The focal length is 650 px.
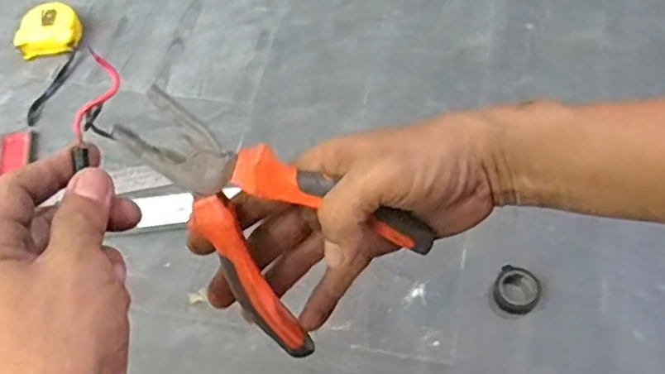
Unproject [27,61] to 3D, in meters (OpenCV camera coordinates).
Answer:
(-0.440, -0.181, 0.941)

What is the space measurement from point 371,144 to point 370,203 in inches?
1.30

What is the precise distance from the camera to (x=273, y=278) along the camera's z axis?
0.381 meters

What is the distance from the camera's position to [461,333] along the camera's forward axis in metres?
0.700

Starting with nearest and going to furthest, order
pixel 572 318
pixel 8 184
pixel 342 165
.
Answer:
pixel 8 184 → pixel 342 165 → pixel 572 318

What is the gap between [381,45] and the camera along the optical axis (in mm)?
912

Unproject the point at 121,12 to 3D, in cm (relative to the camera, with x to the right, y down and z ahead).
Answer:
(-31.3, -25.9, 97.0)

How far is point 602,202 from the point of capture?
0.342m

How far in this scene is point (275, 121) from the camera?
85.8 centimetres

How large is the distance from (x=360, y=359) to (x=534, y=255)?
0.229 m

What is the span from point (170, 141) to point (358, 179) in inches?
22.22

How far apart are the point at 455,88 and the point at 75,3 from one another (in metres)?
0.576

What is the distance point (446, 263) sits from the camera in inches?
29.15

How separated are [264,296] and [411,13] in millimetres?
672

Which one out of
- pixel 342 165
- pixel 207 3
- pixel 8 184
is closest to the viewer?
pixel 8 184

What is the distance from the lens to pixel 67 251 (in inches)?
10.90

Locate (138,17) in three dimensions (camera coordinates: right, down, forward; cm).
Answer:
(-28.8, -25.1, 96.8)

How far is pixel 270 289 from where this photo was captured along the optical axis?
376 millimetres

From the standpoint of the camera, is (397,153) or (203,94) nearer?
(397,153)

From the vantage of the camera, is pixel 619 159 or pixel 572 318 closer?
pixel 619 159

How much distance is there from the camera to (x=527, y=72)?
873 millimetres

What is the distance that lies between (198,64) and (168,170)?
620 millimetres
